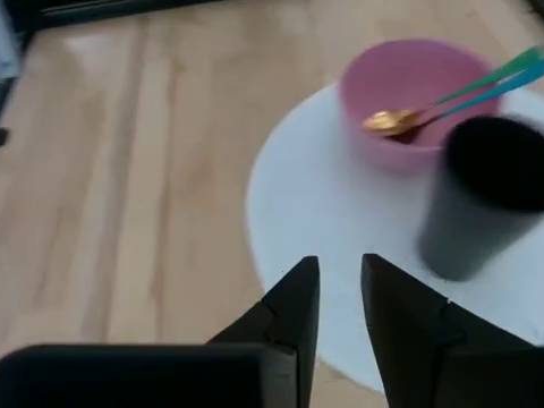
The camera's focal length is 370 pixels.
Prompt: Which side of the frame must the blue handle seen at <542, 68> be shifted toward so it is in line with the gripper?
Response: left

Prompt: To open up space between the gripper and the utensil seen at <388, 122>, which way should the gripper move sideways?
Response: left

Prompt: To place the blue handle seen at <542, 68> at the bowl seen at <408, 71>, which direction across the image would it travel, left or right?
Response: left

Prompt: Does 440 mm of forward motion overshoot the bowl seen at <408, 71>, in terms of where the gripper's fingertips end up? (Y/N)
Response: Y

